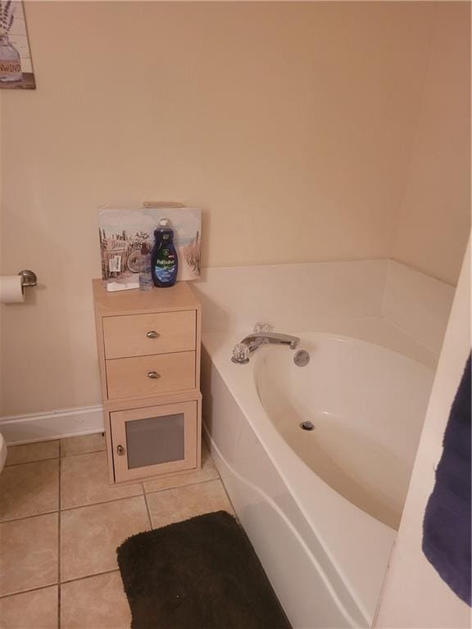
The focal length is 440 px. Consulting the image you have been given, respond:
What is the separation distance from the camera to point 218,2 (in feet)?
4.95

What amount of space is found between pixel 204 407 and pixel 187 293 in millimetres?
574

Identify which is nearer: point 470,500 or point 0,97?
point 470,500

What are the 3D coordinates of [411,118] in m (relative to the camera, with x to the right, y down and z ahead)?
(0.74, -0.83, 1.88)

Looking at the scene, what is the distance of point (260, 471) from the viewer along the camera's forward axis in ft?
4.36

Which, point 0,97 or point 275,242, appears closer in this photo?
point 0,97

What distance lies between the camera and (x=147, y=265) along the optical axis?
168cm

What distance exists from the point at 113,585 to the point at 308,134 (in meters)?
1.72

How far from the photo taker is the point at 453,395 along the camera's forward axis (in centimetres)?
46

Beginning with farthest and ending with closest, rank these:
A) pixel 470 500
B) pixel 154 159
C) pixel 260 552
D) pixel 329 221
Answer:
pixel 329 221 → pixel 154 159 → pixel 260 552 → pixel 470 500

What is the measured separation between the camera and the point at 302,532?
1094 mm

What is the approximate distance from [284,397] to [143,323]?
0.73 meters

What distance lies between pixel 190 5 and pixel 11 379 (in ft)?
4.97

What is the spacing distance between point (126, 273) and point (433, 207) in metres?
1.26

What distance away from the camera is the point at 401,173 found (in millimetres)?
1963

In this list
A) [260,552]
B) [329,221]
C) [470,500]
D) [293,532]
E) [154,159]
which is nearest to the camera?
[470,500]

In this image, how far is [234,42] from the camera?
1.57m

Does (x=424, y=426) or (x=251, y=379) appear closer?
(x=424, y=426)

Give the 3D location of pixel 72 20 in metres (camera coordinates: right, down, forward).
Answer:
(-0.52, -0.94, 1.41)

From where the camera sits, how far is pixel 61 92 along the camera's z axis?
1477mm

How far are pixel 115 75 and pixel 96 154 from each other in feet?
0.87

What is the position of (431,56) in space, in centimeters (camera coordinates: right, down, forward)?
(78, -104, 179)

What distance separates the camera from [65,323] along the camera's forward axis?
5.79 ft
